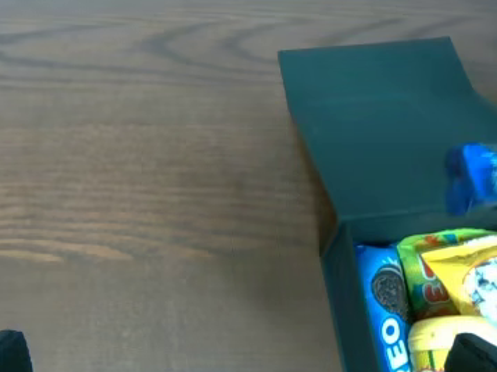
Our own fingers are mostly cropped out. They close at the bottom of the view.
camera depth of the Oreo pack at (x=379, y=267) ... 346 millimeters
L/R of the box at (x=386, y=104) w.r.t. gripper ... right
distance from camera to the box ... 468 millimeters
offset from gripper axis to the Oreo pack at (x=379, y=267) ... right: 113 millimeters, down: 129 millimeters
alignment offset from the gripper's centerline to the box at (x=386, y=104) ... right: 159 millimeters, down: 48 millimeters
